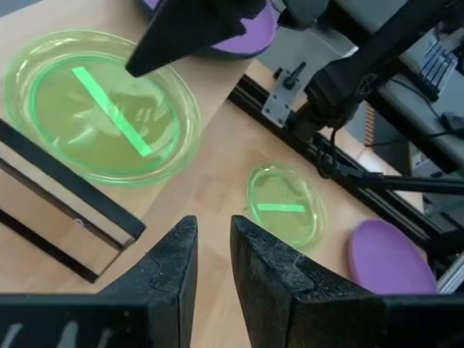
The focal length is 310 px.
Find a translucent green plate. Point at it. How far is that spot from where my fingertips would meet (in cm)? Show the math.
Where the fingertips would meet: pixel (219, 231), depth ≈ 11.0 cm
Translucent green plate: pixel (113, 121), depth ≈ 25.7 cm
Forward = object depth − fingertip depth = 25.7 − 11.0 = 14.7 cm
Right of the fingertips ≈ -7.3 cm
Down from the fingertips ≈ -6.5 cm
Distance = √(forward² + right² + down²) = √(14.7² + (-7.3)² + (-6.5)²) = 17.7 cm
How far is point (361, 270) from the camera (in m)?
0.506
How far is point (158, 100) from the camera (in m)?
0.291
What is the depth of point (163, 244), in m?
0.080
